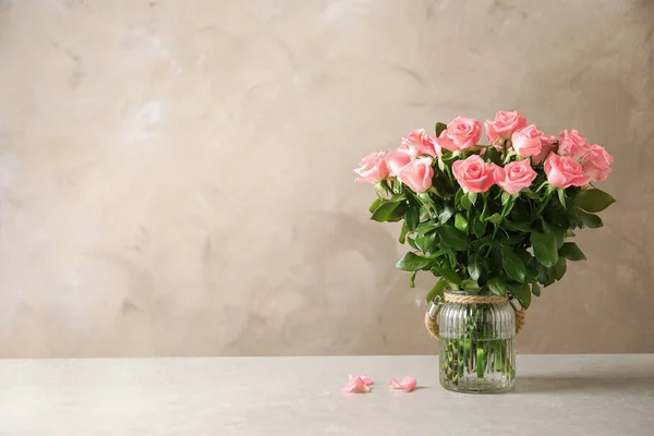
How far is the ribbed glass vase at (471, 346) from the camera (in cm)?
138.3
